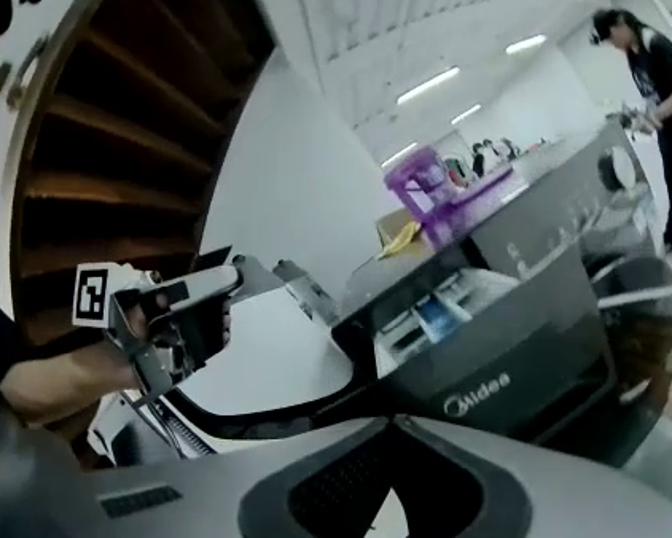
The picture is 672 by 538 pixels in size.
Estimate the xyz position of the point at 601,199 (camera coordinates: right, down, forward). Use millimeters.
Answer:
(355, -114, 208)

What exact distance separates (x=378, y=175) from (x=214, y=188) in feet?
3.834

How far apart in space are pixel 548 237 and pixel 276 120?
1898 mm

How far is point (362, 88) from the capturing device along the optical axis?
2.875 meters

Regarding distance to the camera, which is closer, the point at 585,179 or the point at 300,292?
the point at 585,179

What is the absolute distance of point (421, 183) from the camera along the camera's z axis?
1.848 ft

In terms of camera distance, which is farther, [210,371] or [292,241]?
[292,241]

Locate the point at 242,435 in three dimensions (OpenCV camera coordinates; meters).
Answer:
(-0.200, 0.319, 0.412)

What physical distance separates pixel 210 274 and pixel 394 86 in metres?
4.132

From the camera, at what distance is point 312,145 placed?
1680mm

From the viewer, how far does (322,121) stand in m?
1.670

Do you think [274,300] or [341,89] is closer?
[274,300]

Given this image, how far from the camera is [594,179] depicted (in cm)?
20.9

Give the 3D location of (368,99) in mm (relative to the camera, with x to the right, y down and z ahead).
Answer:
(372, -2497, 3215)

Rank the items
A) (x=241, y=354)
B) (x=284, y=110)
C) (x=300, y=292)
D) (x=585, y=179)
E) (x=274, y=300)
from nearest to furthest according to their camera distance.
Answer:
(x=585, y=179)
(x=241, y=354)
(x=274, y=300)
(x=300, y=292)
(x=284, y=110)

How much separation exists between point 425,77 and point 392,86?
705 mm

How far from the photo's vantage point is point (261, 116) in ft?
5.413

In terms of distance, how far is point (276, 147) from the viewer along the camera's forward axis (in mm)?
1677

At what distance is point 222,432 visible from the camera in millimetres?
413

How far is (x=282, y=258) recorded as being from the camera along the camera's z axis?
5.739ft

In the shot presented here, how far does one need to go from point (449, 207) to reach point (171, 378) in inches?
24.82

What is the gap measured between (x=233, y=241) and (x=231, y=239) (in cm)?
1.7

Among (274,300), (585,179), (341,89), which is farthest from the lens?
(341,89)
